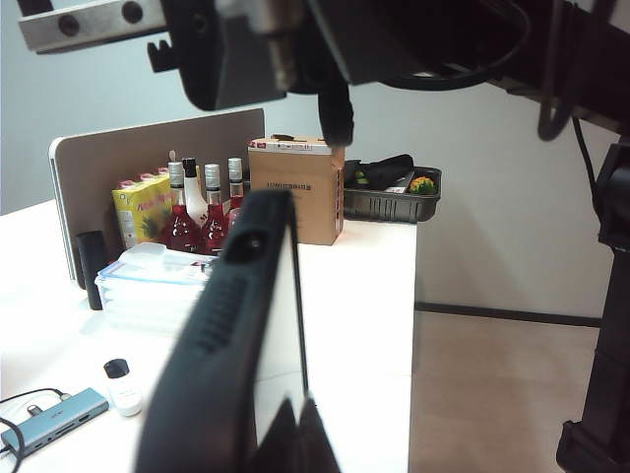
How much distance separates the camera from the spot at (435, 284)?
~2428 mm
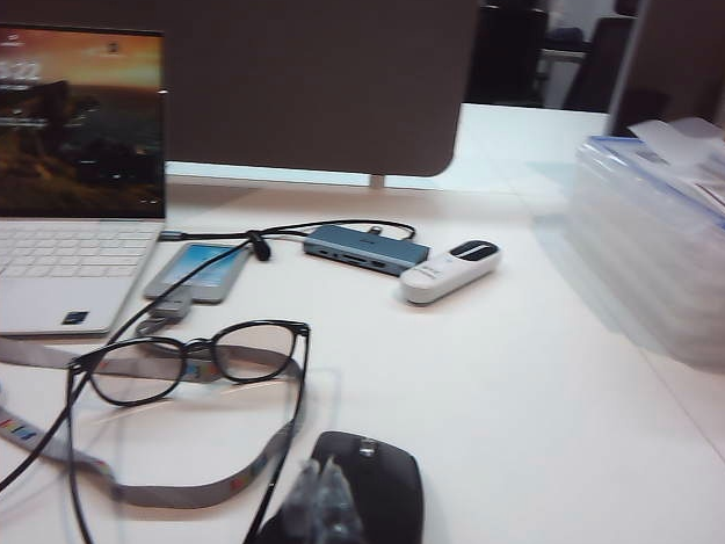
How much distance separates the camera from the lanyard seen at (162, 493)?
~266 mm
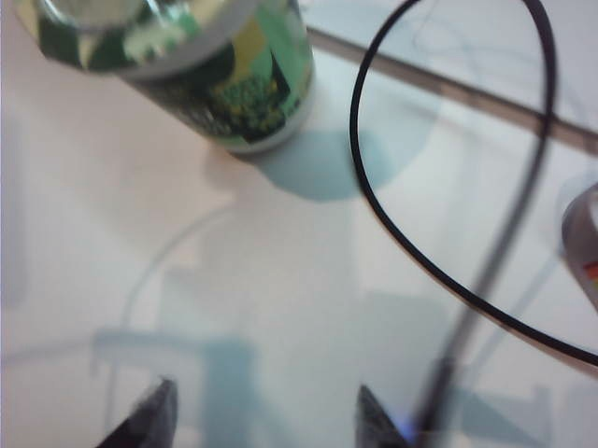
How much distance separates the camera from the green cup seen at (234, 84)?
~141 mm
